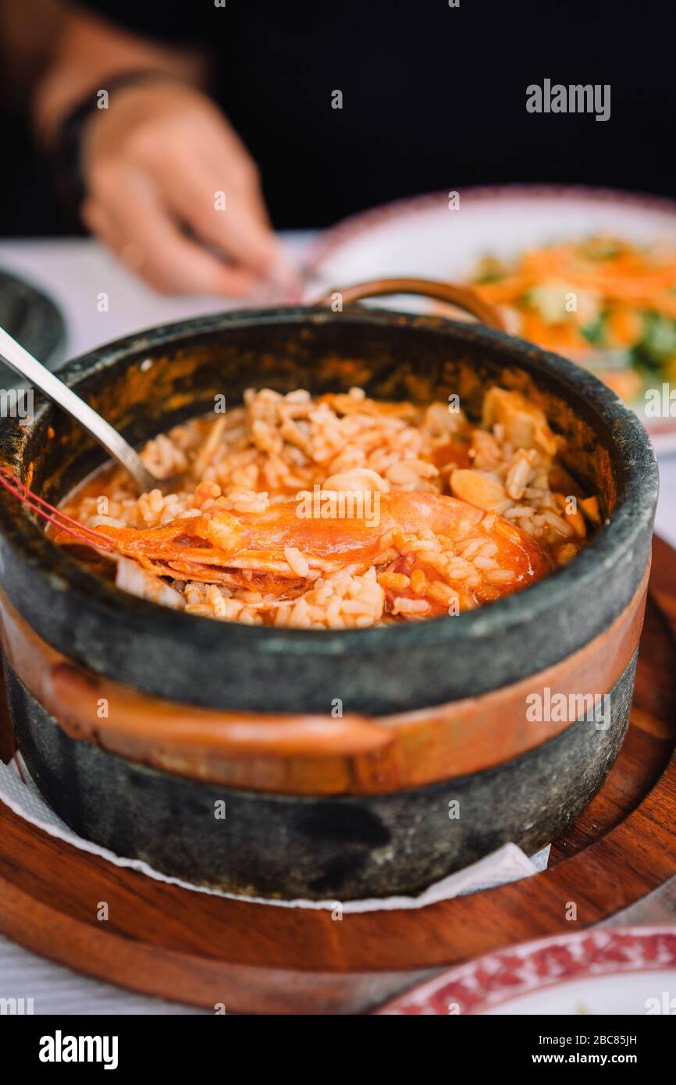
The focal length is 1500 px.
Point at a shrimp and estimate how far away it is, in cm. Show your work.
Pixel: (357, 542)
Edge pixels: (58, 538), (548, 560)
Size in pixels = √((548 - 58)² + (560 - 538)²) = 490 px
Actual size ≈ 16.3 cm
Depth = focal length × actual size / size in pixels = 1500 × 16.3 / 490 = 49.9 cm
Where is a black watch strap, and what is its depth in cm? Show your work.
Pixel: (77, 128)
Edge pixels: (58, 183), (133, 69)
Size in pixels = √((133 - 58)² + (183 - 69)²) = 136 px
Actual size ≈ 7.5 cm
Depth = focal length × actual size / size in pixels = 1500 × 7.5 / 136 = 82.7 cm
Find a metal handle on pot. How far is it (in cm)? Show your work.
Pixel: (425, 289)
Edge pixels: (325, 294), (498, 309)
Size in pixels = √((498 - 325)² + (309 - 294)²) = 174 px
Actual size ≈ 6.8 cm
Depth = focal length × actual size / size in pixels = 1500 × 6.8 / 174 = 58.6 cm
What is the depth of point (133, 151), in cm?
78.7
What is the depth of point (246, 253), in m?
0.77
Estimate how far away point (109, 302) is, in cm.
79.3
